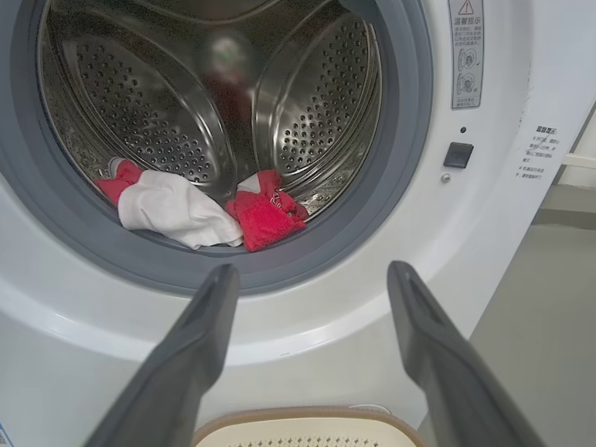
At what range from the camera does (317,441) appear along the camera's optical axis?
470 millimetres

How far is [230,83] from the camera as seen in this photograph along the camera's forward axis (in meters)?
0.609

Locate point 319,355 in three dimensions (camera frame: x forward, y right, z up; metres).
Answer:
(0.411, 0.024, -0.147)

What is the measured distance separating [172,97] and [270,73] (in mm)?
167

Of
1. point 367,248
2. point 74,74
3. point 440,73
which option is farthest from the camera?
point 74,74

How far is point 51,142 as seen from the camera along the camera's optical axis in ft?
1.091

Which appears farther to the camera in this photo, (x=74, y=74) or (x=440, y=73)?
(x=74, y=74)

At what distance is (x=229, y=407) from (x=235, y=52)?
49.9cm

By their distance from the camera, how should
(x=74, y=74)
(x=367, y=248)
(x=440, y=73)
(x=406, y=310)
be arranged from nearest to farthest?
(x=406, y=310), (x=440, y=73), (x=367, y=248), (x=74, y=74)

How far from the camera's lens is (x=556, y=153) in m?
0.323

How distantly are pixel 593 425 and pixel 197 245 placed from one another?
2.579ft

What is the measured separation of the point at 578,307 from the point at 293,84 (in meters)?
0.969

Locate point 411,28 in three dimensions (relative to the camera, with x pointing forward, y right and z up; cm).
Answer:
(27.4, 8.2, 14.1)

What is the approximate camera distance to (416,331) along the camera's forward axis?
7.9 cm

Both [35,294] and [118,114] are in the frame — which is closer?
[35,294]

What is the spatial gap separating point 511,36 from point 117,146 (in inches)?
23.73

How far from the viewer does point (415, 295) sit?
9.0 centimetres

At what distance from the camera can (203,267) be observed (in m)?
0.379

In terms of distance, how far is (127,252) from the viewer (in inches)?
13.79

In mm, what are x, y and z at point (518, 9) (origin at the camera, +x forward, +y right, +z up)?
(266, 159, 154)

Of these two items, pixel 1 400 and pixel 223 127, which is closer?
pixel 1 400

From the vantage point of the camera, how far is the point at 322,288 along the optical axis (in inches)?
15.29

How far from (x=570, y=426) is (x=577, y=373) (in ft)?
0.548
